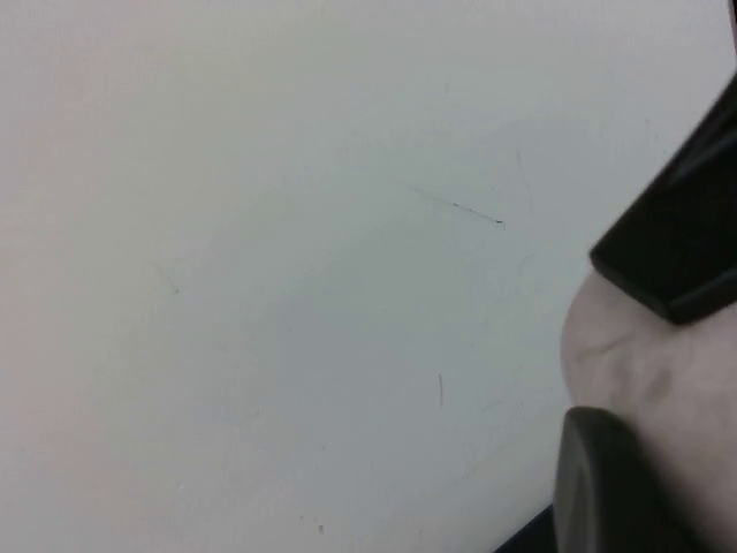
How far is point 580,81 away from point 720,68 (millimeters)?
roughly 114 mm
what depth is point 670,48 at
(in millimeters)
Roughly 463 mm from the viewpoint.
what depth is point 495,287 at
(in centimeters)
Around 48.2 cm.
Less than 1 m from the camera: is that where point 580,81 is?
Yes
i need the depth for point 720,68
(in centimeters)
About 48.3 cm from the camera.
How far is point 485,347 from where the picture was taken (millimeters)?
Somewhere near 498 mm.
